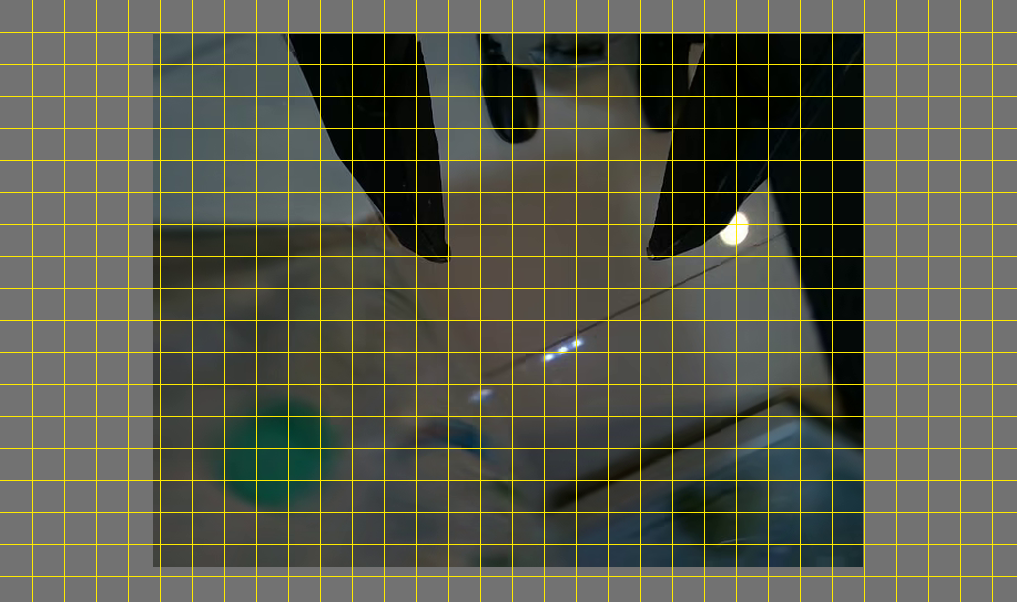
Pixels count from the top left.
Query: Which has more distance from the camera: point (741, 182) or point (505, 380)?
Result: point (505, 380)
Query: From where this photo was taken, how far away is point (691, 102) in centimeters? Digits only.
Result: 8.8
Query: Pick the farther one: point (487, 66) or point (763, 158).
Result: point (487, 66)
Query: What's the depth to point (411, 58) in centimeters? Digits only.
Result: 7.4
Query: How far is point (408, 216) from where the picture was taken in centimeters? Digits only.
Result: 8.5
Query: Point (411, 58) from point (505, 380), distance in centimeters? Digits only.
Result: 64.8
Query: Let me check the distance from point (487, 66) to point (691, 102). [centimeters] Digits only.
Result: 57.7
